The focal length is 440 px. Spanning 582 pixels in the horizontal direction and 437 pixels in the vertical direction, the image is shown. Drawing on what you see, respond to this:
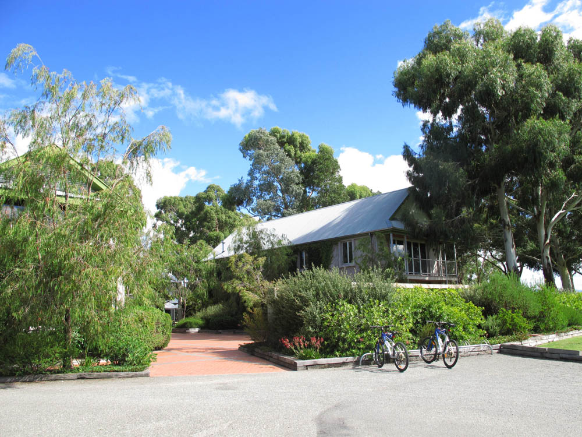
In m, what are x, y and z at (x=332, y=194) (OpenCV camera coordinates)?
(4.63, -2.69, 48.72)

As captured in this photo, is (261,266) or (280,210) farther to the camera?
(280,210)

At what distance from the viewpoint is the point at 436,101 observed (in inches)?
963

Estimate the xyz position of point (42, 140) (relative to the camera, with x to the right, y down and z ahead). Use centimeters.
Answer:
(-558, -174, 982)

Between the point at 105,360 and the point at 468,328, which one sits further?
the point at 468,328

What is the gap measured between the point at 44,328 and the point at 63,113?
4861 millimetres

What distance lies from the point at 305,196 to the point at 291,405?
4410cm

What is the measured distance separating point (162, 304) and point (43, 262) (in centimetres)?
957

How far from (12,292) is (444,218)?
2053 cm

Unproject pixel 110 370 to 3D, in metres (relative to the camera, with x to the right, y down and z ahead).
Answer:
(-4.01, 3.38, 9.72)

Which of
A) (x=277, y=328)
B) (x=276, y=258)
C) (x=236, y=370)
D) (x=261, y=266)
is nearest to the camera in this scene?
(x=236, y=370)

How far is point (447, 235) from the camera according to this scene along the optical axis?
24.4 meters

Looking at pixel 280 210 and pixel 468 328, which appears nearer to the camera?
pixel 468 328

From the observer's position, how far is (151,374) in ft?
33.8

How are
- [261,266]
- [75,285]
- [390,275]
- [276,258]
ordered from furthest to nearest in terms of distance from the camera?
[276,258] > [261,266] > [390,275] > [75,285]

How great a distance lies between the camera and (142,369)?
10.1 metres

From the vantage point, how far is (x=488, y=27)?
2603 cm

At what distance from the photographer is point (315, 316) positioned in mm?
11836

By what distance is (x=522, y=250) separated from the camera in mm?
36812

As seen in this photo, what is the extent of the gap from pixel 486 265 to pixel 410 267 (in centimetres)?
2491

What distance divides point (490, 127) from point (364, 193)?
28.0 meters

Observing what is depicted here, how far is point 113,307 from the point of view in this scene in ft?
31.4

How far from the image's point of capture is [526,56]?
2458 centimetres
